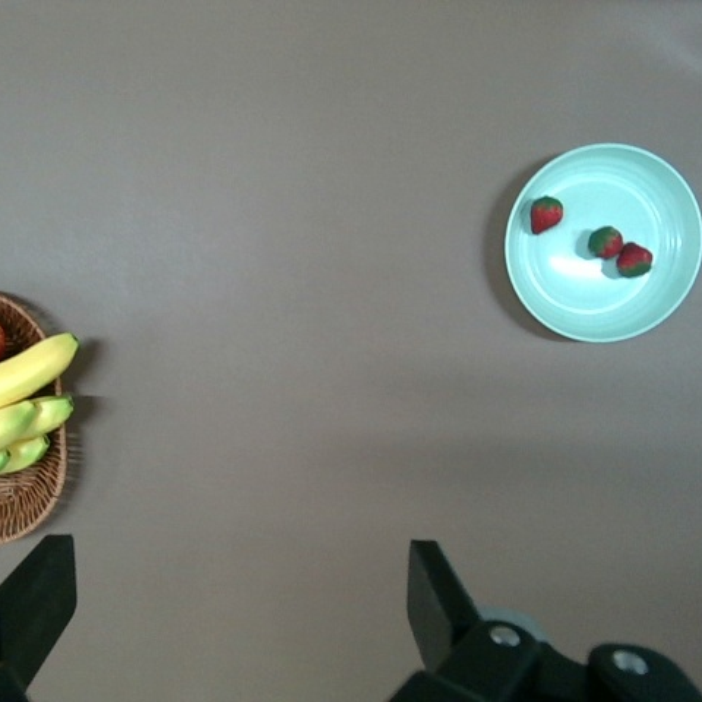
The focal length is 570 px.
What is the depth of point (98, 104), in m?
0.595
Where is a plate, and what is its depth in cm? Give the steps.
Position in the image: (579, 302)
Edges: (531, 315), (675, 171)
Span in the image = sqrt((675 - 531)^2 + (315 - 171)^2) = 204 px
Real span ≈ 19.8 cm
Depth = focal length * real span / span in the image = 570 * 19.8 / 204 = 55.3 cm
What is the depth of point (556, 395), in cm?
60.7
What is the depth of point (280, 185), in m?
0.597
